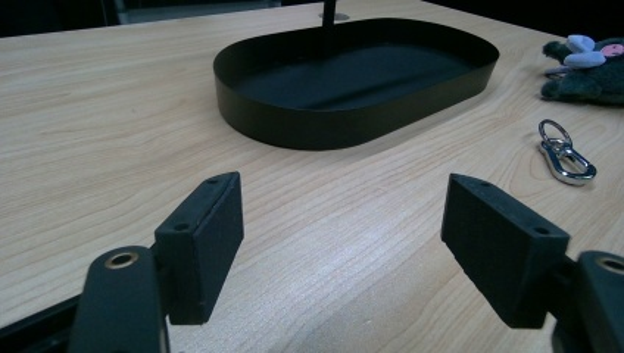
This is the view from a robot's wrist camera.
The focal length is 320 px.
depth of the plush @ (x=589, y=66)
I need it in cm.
29.6 cm

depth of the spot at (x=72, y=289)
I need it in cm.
13.6 cm

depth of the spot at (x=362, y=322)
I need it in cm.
13.1 cm

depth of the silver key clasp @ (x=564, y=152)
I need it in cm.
22.4 cm

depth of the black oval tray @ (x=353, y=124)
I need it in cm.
21.7 cm

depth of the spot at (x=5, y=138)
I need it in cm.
21.5 cm

